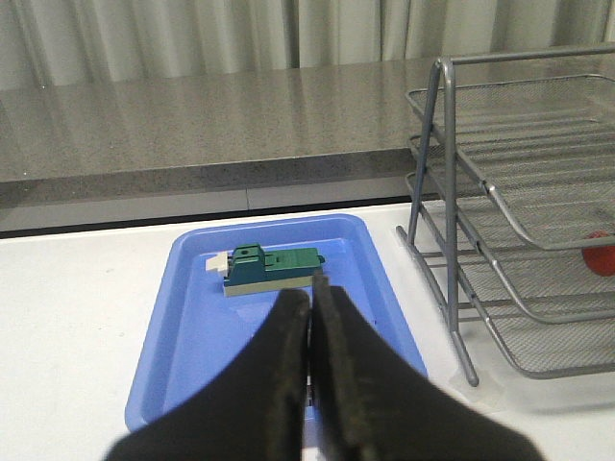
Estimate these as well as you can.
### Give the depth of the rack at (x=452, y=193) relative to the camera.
About 43.6 cm.

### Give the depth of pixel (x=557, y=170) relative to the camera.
About 48.5 cm.

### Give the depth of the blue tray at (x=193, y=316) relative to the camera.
About 54.2 cm.

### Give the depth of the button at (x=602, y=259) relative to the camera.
About 40.9 cm.

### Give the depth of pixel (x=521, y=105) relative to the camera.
About 61.8 cm.

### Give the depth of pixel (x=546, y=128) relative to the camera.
About 57.2 cm.

